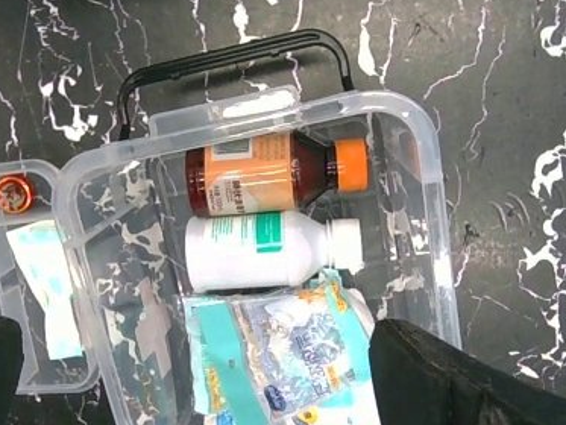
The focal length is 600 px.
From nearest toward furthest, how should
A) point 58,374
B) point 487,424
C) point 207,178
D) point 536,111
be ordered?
point 487,424 < point 207,178 < point 536,111 < point 58,374

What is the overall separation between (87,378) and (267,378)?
0.13m

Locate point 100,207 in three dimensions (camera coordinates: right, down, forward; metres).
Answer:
(-0.090, -0.003, 0.288)

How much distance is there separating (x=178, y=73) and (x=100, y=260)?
0.314 ft

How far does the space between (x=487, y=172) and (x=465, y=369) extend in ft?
0.91

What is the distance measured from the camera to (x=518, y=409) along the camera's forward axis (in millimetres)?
88

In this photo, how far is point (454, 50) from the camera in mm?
352

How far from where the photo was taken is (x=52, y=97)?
0.37 m

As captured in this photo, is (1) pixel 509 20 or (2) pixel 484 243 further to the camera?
(2) pixel 484 243

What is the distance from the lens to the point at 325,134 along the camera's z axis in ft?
1.20

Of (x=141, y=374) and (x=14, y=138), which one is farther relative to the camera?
(x=14, y=138)

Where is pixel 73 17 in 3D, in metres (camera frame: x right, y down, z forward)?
(-0.126, -0.117, 0.358)

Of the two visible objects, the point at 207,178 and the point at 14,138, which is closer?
the point at 207,178

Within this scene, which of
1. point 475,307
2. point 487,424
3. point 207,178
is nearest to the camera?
point 487,424

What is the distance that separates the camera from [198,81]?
1.188 feet

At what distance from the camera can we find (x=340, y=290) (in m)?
0.34

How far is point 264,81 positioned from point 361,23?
2.48 inches

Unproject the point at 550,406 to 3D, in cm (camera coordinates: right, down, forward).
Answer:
(4.0, 2.9, 9.1)

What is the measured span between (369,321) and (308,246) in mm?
61

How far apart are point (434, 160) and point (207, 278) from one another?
0.15 meters

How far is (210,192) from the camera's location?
12.99 inches

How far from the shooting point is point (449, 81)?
1.167 feet

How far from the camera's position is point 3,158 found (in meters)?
0.38
